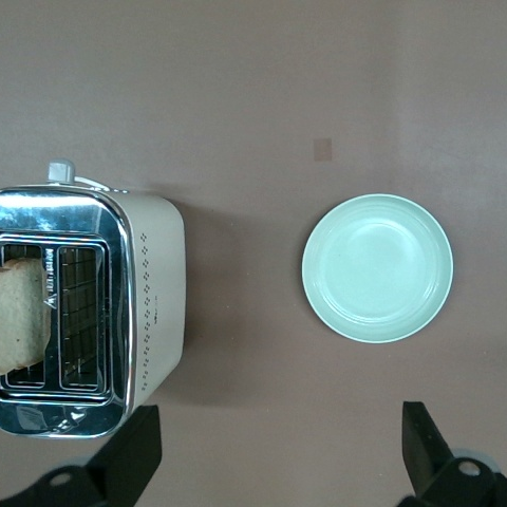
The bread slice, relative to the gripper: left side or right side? left
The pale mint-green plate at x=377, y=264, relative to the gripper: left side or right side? right
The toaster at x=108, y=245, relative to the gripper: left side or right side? left
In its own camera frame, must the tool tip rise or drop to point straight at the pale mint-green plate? up
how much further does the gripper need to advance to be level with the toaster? 21.9 cm
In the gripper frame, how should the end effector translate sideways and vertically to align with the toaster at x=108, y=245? 17.7 cm left, 5.5 cm up
